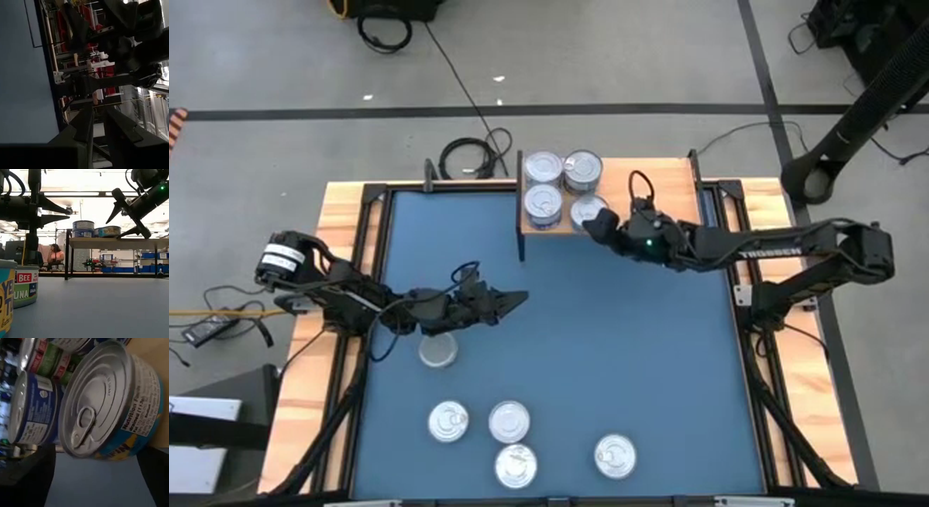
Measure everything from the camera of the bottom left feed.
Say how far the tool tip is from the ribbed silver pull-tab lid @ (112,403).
3.7 cm
